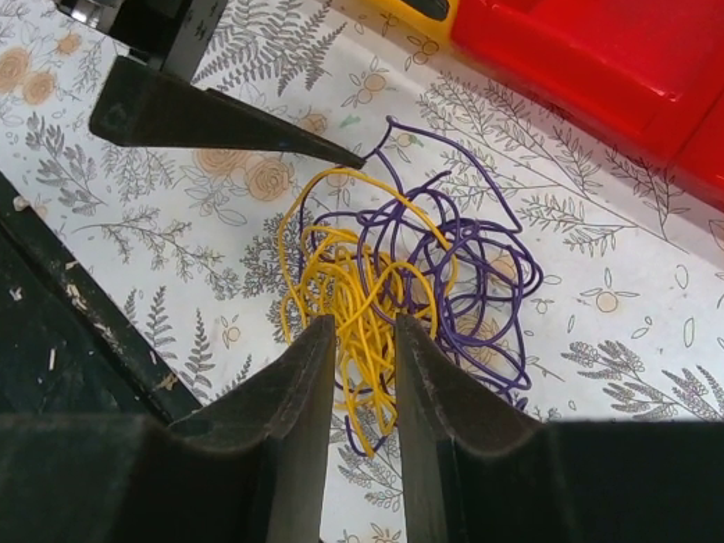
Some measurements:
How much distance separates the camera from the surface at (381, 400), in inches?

The camera is 10.0 in from the surface at (381, 400).

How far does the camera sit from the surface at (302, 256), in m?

Roughly 0.295 m from the viewpoint.

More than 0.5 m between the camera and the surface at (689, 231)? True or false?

False.

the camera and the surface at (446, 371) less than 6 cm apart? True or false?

False.

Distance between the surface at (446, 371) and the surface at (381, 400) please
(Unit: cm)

Looks like 15.9 cm.

